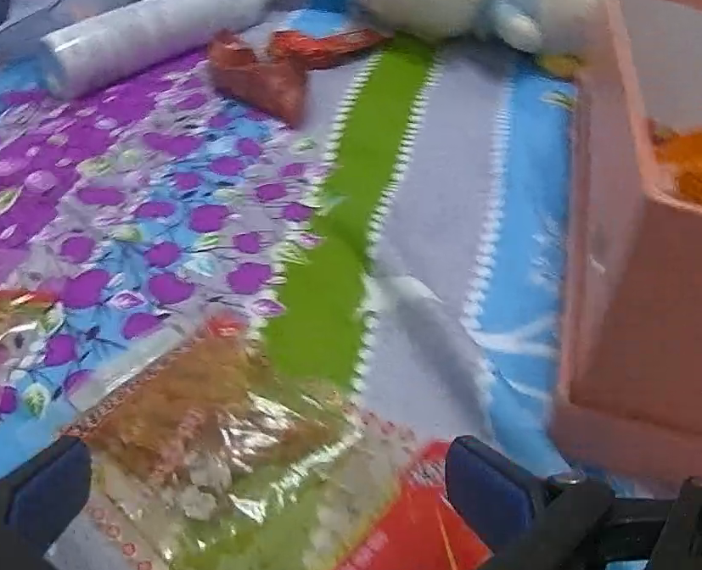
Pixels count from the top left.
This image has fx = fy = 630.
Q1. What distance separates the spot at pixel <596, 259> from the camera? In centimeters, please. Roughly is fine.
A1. 22

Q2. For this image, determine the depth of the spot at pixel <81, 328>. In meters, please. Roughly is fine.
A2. 0.26

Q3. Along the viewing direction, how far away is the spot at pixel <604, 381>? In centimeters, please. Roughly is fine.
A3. 20

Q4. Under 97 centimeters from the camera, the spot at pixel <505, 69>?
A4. yes

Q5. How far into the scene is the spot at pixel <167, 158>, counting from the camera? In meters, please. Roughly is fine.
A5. 0.38

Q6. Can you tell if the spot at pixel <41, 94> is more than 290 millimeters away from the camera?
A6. yes

